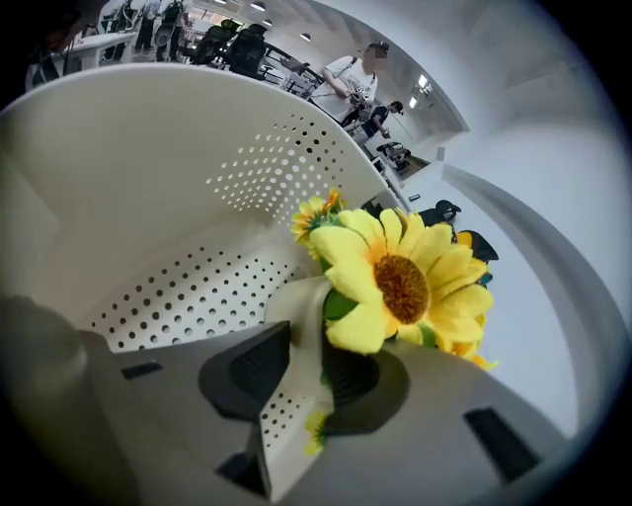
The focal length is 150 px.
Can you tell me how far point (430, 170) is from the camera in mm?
1719

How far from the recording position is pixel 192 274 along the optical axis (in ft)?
0.41

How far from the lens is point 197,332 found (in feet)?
0.36

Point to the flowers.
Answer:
(401, 281)

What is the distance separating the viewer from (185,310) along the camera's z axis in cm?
11.1

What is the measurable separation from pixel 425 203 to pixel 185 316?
2137 mm

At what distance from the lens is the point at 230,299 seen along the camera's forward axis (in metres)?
0.14

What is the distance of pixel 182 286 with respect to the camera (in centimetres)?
11.6

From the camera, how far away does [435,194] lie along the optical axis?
1401mm

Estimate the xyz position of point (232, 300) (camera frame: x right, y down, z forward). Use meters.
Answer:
(-0.080, 0.051, 0.140)

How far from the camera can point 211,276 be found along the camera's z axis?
13.6 centimetres

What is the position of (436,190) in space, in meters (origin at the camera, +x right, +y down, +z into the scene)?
(1.570, -0.756, 1.432)
